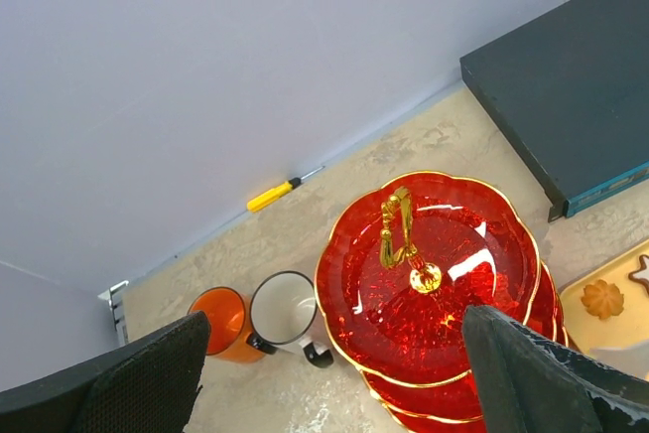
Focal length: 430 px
**If this image is rotated 90 degrees clockwise, would the flower-shaped cookie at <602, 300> end up above or below the gripper?**
Below.

**With view-space z negative in front of the camera, would the gold handle or the flower-shaped cookie have a z of smaller magnitude? Answer the gold handle or the flower-shaped cookie.**
The gold handle.

**Would turning the camera left swing it toward or away from the flower-shaped cookie?**
Away from.

**Suppose the picture is reflected across a vertical line. Would the orange mug at <220, 302> then sit to the left or right of the gold handle?**
Right.

**Is the pixel column number of the orange mug at <220, 302> higher than that of the image's centre column?**
No.

**To have a horizontal scan of the image reach the white mug at <284, 308> before the gold handle, should it begin at the right or left edge?**
Left.

